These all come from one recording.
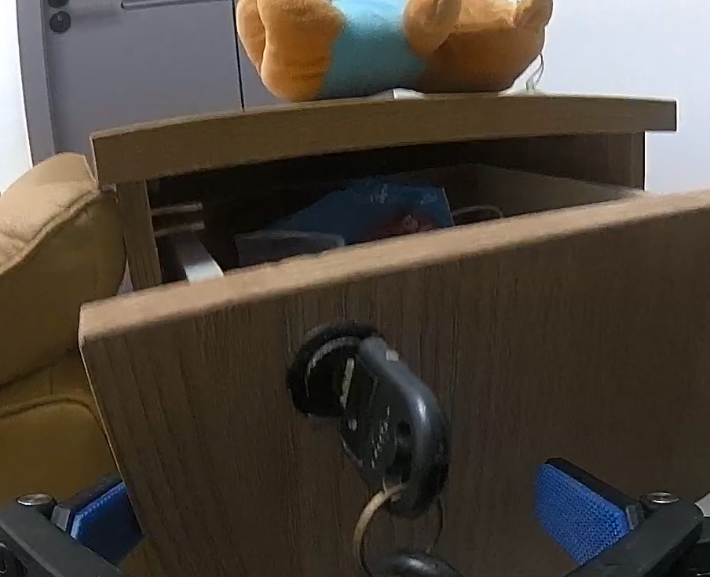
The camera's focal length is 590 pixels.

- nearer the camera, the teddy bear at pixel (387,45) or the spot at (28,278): the spot at (28,278)
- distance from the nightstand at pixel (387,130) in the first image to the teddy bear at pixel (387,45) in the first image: 57 mm
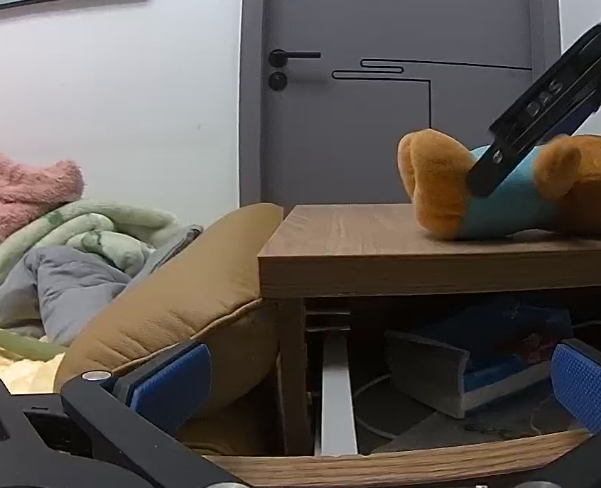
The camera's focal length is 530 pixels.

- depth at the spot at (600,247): 303 mm
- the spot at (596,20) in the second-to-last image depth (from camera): 884 mm
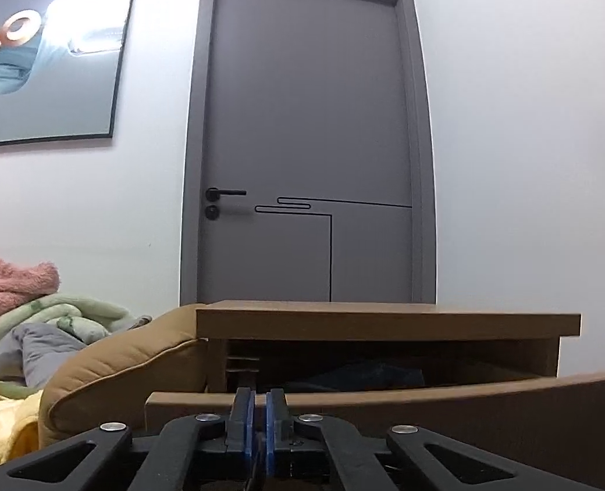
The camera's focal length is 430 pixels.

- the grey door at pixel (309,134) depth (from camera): 1621 mm
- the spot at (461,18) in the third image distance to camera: 1348 mm
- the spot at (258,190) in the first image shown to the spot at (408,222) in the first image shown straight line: 112 mm
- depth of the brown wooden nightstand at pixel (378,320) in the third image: 373 mm
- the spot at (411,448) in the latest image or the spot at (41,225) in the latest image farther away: the spot at (41,225) in the latest image
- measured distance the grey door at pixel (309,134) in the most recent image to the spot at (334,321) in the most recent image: 1345 mm
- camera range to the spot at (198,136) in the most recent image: 1467 mm
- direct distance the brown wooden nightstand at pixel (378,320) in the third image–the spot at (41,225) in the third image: 1394 mm
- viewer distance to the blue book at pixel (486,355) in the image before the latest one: 384 mm
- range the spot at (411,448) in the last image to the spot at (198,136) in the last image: 1498 mm
